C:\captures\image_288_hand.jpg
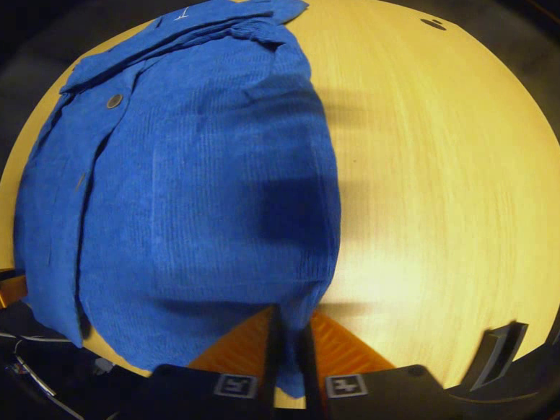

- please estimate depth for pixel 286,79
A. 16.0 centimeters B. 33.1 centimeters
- A
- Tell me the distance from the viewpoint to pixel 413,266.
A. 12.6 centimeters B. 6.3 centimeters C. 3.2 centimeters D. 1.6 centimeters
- A
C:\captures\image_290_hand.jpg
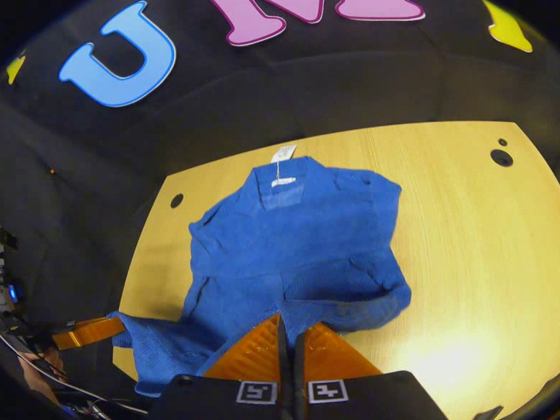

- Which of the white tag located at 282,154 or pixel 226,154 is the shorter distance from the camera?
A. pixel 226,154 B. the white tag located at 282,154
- B
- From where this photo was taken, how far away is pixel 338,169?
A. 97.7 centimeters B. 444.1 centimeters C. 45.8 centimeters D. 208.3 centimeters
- C
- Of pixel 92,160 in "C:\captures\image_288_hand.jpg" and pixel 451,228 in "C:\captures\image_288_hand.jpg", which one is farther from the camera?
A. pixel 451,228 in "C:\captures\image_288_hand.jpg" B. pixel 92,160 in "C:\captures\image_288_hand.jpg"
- B
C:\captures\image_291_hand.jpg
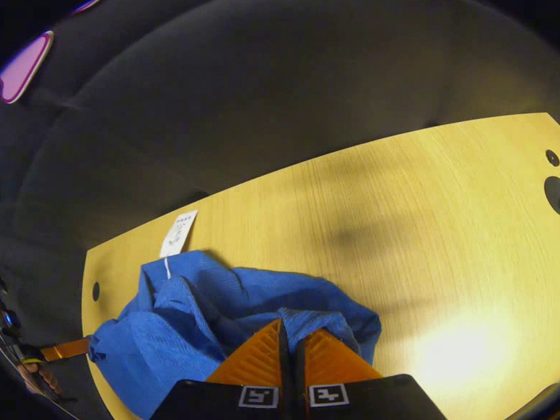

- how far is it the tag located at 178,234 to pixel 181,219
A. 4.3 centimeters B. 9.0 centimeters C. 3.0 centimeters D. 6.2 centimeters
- C
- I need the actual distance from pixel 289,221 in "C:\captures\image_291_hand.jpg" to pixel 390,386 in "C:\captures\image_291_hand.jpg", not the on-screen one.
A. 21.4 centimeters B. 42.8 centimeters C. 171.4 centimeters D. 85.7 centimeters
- A
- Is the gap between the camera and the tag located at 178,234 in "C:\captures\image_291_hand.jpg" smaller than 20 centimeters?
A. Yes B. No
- B
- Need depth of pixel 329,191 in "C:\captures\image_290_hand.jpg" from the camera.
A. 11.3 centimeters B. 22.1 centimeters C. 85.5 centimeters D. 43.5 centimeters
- D
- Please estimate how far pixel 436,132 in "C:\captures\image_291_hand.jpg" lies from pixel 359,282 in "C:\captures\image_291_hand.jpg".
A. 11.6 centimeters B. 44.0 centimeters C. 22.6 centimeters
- C
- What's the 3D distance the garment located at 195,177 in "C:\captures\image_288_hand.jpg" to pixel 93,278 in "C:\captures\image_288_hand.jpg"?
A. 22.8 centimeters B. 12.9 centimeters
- B
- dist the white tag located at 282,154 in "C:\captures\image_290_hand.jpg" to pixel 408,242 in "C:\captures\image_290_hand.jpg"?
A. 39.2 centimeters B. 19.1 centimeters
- A
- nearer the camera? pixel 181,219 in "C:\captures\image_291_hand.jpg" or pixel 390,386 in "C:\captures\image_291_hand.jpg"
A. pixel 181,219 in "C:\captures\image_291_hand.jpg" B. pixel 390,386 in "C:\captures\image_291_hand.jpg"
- B
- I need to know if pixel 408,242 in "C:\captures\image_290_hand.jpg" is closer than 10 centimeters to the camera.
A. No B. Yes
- A
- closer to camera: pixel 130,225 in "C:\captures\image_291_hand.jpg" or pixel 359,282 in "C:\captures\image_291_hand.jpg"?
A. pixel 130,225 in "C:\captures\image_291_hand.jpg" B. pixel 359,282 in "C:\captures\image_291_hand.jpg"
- B
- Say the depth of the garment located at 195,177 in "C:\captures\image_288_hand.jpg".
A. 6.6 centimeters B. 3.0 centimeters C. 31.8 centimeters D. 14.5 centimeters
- D
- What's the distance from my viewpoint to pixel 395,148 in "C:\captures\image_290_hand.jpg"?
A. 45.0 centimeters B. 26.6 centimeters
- A
